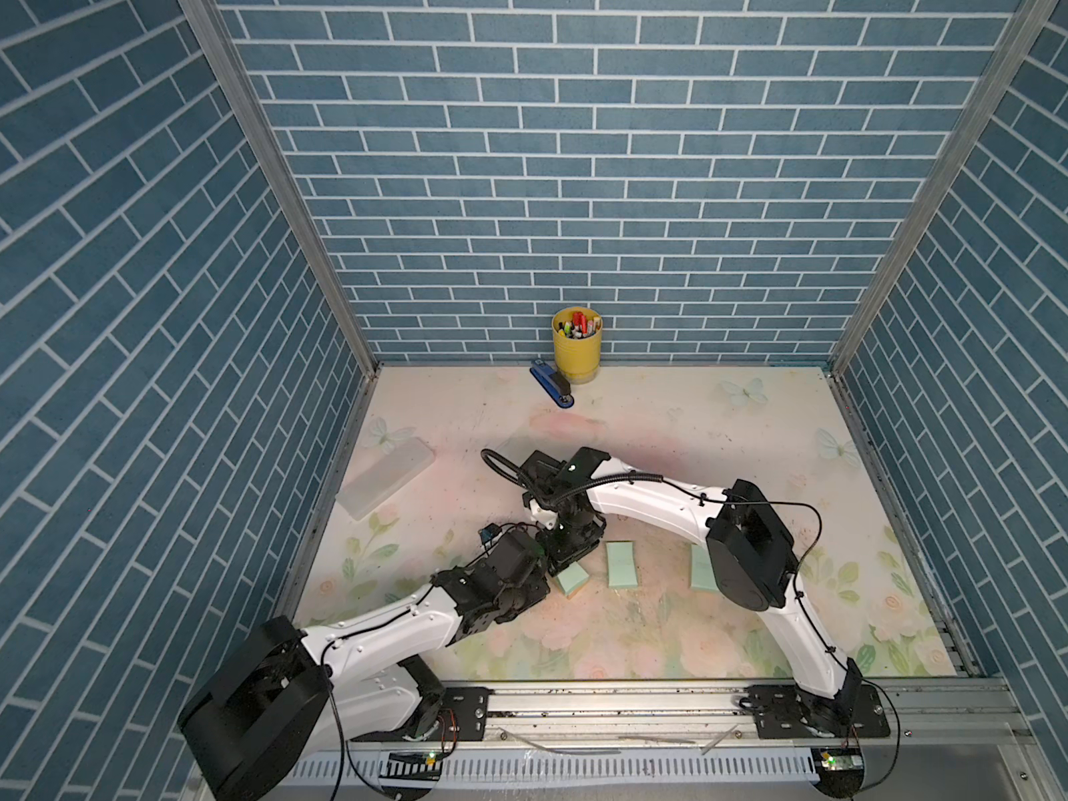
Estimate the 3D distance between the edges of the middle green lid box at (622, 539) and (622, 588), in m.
0.09
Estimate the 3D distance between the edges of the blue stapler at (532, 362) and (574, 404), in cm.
15.0
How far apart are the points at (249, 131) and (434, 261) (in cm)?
36.2
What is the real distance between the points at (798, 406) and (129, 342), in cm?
120.5
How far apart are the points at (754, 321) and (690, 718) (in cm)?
84.3
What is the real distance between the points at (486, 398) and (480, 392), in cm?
3.2
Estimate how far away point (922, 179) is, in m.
0.92
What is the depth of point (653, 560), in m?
0.92
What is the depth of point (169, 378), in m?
0.67
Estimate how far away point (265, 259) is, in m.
0.88
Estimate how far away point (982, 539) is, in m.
0.83
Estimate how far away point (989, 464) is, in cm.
81.0
